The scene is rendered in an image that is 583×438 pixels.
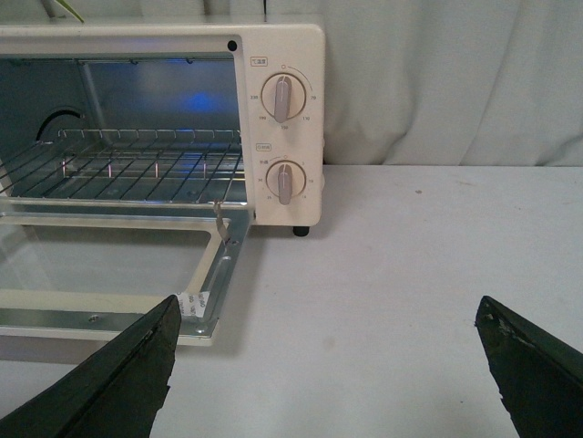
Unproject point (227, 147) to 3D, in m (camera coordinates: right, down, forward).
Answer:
(-0.091, -0.106, 0.508)

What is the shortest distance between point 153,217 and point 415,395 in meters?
0.27

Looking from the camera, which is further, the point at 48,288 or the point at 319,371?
the point at 48,288

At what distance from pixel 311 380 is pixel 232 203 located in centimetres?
18.3

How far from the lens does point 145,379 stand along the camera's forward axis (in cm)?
8.0

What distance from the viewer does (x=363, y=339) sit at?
10.98 inches

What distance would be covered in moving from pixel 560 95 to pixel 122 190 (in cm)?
58.0

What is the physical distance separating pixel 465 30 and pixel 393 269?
315 mm

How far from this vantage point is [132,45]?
279 millimetres

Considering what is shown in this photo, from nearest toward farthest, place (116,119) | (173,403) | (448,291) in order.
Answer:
(173,403) < (448,291) < (116,119)

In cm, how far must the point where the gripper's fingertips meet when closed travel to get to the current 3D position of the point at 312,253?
27.2

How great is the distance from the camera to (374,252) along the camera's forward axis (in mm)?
373

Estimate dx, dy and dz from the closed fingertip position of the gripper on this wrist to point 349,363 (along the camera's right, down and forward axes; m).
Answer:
(0.033, 0.078, 0.160)

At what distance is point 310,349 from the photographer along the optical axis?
0.891 feet

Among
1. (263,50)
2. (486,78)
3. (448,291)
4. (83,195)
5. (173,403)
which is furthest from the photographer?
(486,78)

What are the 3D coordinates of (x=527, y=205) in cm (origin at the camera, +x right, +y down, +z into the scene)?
(29.6, -2.2, 45.1)

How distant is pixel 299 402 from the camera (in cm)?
23.5

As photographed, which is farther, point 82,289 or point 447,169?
point 447,169

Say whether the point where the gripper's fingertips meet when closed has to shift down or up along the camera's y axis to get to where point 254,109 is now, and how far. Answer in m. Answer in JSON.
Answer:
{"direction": "up", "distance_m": 0.117}

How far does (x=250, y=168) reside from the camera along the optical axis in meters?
0.34

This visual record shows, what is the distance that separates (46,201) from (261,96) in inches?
10.11

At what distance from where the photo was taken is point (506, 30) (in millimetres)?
436

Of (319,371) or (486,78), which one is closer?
(319,371)

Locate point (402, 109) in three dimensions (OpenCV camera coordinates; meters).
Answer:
(0.151, -0.156, 0.497)

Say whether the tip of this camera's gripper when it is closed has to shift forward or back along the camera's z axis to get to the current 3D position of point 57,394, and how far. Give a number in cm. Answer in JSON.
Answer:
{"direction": "back", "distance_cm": 3.7}

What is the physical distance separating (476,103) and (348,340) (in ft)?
1.27

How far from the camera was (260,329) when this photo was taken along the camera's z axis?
0.29m
